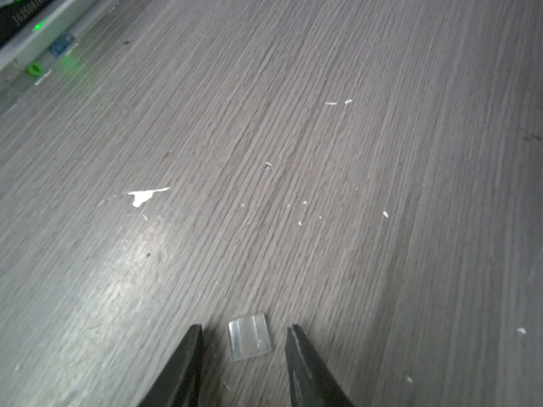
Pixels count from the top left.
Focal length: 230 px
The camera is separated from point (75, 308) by 9.3 centimeters.
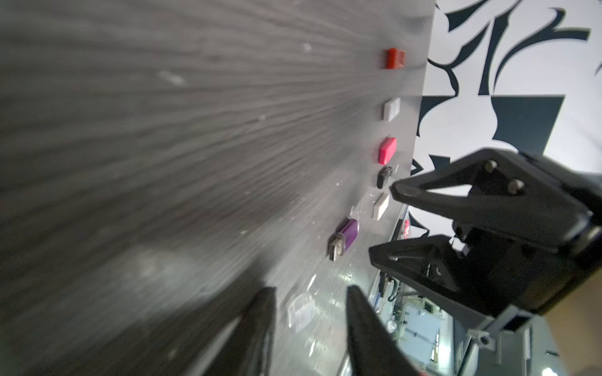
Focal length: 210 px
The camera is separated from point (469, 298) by 14.2 centimeters.
